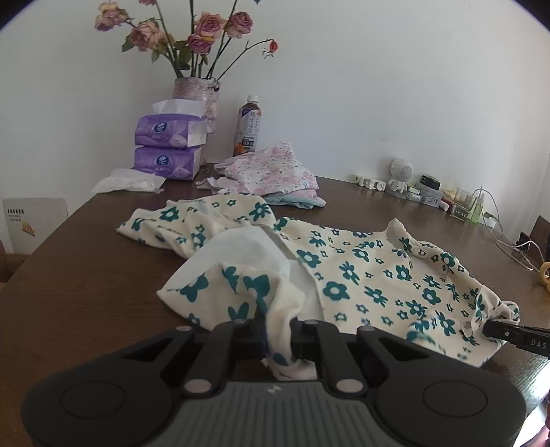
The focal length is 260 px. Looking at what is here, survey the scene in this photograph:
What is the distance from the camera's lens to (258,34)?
2.003ft

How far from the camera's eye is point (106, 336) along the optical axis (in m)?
0.16

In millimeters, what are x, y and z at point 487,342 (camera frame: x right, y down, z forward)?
(258, 134, 206)

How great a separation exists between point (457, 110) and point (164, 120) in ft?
3.37

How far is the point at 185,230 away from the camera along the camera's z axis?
30.3cm

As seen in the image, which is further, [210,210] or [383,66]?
[383,66]

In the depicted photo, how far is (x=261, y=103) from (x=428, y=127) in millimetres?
610

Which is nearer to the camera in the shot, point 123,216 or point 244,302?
point 244,302

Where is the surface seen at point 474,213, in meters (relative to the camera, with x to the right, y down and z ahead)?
(0.786, -0.061, 0.797)

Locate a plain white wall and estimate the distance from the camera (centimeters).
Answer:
[379, 85], 71.6 centimeters

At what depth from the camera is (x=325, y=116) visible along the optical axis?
746 mm

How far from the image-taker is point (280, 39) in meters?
0.62

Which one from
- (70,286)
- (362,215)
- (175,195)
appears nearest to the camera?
(70,286)

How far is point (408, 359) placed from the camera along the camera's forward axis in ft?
0.24

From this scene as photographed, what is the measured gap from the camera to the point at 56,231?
0.27 metres

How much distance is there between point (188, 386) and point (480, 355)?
30.0cm

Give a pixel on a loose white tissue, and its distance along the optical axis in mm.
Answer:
[129, 180], 457 mm

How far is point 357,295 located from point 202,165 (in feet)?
1.81

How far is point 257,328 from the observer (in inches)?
4.11
